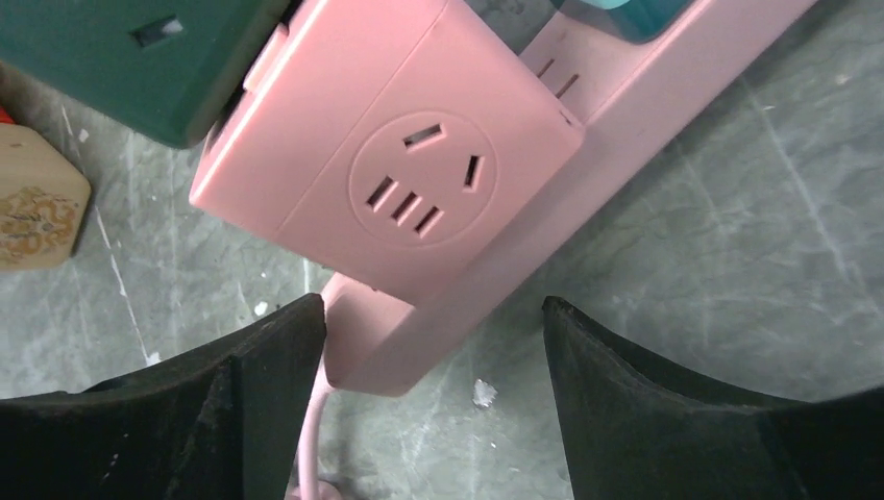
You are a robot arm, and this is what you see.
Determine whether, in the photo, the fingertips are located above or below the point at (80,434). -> In the photo, the fingertips are above the point at (80,434).
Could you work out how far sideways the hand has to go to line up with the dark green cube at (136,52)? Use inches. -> It comes to 1.9 inches to the left.
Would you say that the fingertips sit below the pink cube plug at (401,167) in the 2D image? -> Yes.
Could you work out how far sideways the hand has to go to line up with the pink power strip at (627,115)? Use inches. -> It comes to 1.9 inches to the right.
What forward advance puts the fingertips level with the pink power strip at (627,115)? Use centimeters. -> 1.2 centimeters or so.
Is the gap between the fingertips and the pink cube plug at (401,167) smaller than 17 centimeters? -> yes
